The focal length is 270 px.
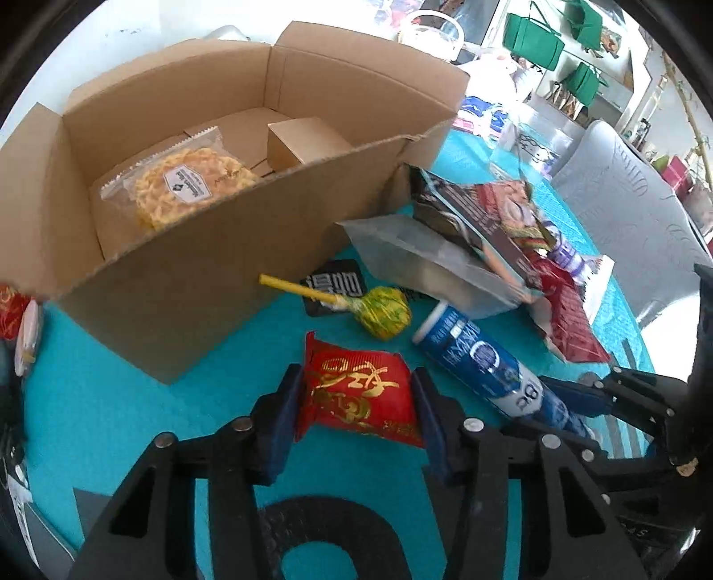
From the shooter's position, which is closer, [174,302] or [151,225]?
[174,302]

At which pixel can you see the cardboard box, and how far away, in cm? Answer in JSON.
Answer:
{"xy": [214, 286], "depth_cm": 8.9}

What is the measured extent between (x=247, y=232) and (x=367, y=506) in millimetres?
124

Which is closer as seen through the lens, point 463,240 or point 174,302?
point 174,302

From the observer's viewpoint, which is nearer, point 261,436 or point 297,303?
point 261,436

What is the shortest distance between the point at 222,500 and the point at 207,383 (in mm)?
80

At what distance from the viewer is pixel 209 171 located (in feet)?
0.480

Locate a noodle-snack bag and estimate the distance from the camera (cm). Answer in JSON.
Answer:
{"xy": [187, 190], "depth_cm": 13.3}

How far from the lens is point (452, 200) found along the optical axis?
5.21 inches

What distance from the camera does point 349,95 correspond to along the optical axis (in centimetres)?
19.5

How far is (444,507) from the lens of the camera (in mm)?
103

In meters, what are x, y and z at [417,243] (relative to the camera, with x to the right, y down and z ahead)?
(0.030, -0.029, 0.130)

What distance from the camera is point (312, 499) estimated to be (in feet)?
0.322

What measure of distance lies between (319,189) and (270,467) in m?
0.093

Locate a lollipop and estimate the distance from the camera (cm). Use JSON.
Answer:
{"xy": [386, 312], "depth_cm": 12.9}

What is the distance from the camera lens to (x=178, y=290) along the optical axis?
7.3 centimetres

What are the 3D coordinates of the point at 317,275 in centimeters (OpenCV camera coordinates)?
(-2.2, -1.5, 15.9)

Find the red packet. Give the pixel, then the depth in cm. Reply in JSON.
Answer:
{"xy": [361, 397], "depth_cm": 9.4}

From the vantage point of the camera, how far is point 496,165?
0.284 m

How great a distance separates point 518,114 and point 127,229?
0.399 m

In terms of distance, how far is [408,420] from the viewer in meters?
0.097

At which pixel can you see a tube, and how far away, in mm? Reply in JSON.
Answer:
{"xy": [486, 370], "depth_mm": 119}
